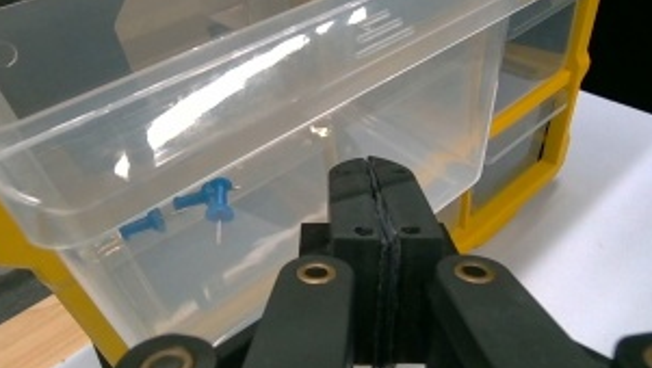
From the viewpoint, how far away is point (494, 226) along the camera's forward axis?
396mm

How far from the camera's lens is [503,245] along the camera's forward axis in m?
0.40

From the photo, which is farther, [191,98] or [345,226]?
[345,226]

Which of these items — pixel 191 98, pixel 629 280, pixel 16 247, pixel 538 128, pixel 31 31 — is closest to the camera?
pixel 191 98

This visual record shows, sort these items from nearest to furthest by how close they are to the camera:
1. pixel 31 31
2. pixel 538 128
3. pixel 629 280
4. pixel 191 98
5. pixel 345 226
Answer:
1. pixel 191 98
2. pixel 345 226
3. pixel 31 31
4. pixel 629 280
5. pixel 538 128

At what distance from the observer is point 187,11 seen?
0.13 m

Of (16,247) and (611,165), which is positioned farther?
(611,165)

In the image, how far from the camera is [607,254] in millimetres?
382

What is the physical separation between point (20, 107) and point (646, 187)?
1.588ft

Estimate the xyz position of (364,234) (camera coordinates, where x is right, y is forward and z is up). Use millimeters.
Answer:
(7, 86, -9)

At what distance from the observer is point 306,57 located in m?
0.07

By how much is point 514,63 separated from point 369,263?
288 millimetres

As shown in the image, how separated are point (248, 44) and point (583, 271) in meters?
0.38

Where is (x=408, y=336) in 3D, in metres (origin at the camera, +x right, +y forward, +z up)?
(0.015, 0.086, -0.027)

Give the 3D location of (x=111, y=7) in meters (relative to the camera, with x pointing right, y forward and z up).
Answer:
(-0.055, 0.118, 0.045)

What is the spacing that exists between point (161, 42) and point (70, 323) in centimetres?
36.9

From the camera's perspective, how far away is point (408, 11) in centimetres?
8.3

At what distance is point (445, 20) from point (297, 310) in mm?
60

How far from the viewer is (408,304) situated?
0.277 ft

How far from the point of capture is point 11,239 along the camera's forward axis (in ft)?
0.48

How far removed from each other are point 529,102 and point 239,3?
0.28 m

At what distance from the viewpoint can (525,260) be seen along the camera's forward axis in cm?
38.5

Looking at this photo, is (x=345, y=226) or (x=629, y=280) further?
(x=629, y=280)
